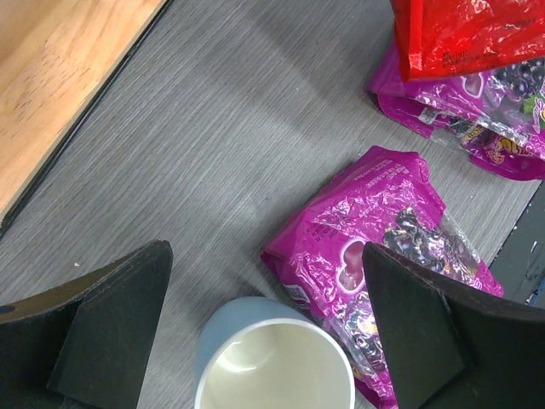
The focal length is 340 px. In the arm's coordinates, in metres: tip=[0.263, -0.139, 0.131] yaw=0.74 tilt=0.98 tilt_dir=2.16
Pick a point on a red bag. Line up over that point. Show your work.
Red bag: pixel (445, 37)
Going straight down, the gripper lands at: (234, 241)
Offset right in the image ≈ 0.109 m
Offset up in the image ≈ 0.119 m
Image right, in the arm's axes = (cos(yaw), sin(yaw)) = (cos(0.74), sin(0.74)) = (0.738, 0.674)
Image up, in the arm's axes = (-sin(yaw), cos(yaw)) = (-0.674, 0.738)
Move = offset right × image right + offset up × image up = 0.109 × (0.738, 0.674) + 0.119 × (-0.674, 0.738) = (0.000, 0.161) m
New position = tip + move = (0.263, -0.139) + (0.000, 0.161) = (0.263, 0.022) m
Distance to move = √(0.000² + 0.161²) = 0.161 m
Already lined up (within 0.02 m)? 0.161 ≥ 0.02, so no
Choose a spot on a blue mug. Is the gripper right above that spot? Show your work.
Blue mug: pixel (264, 358)
Going straight down, the gripper lands at: (234, 241)
Offset right in the image ≈ 0.021 m
Offset up in the image ≈ -0.087 m
Image right, in the arm's axes = (cos(yaw), sin(yaw)) = (cos(0.74), sin(0.74)) = (0.738, 0.674)
Image up, in the arm's axes = (-sin(yaw), cos(yaw)) = (-0.674, 0.738)
Move = offset right × image right + offset up × image up = 0.021 × (0.738, 0.674) + (-0.087) × (-0.674, 0.738) = (0.074, -0.050) m
New position = tip + move = (0.263, -0.139) + (0.074, -0.050) = (0.337, -0.189) m
Distance to move = √(0.074² + (-0.050)²) = 0.089 m
Lined up (within 0.02 m)? 0.089 ≥ 0.02, so no
